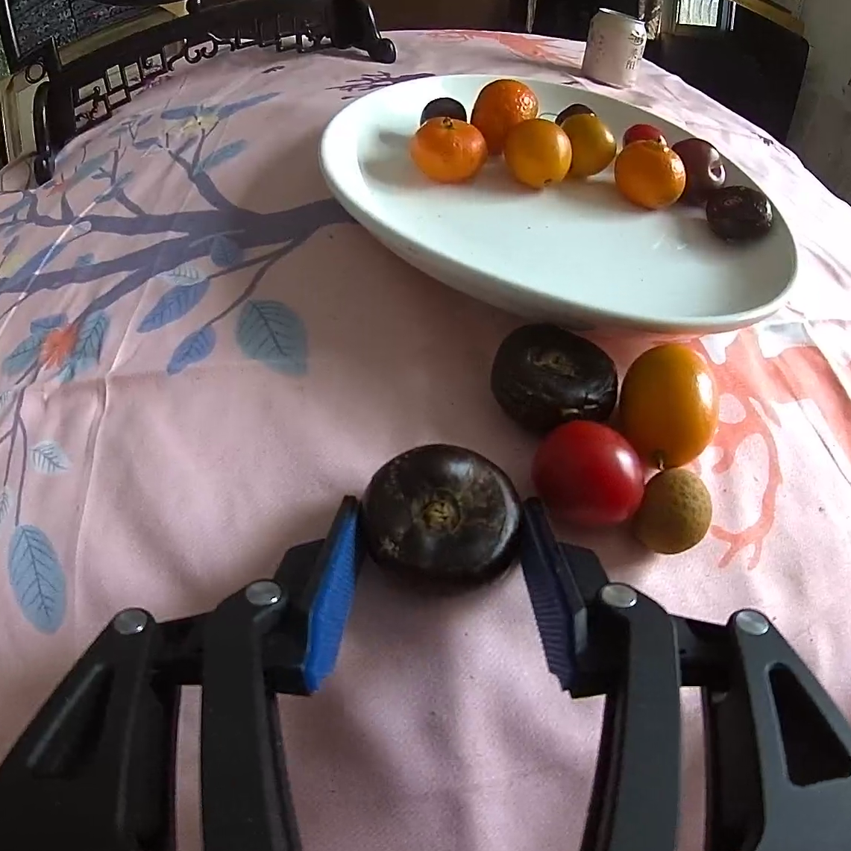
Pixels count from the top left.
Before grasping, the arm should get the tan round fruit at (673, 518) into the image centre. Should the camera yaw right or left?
Right
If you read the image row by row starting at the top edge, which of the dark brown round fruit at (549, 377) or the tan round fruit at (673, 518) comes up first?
The dark brown round fruit
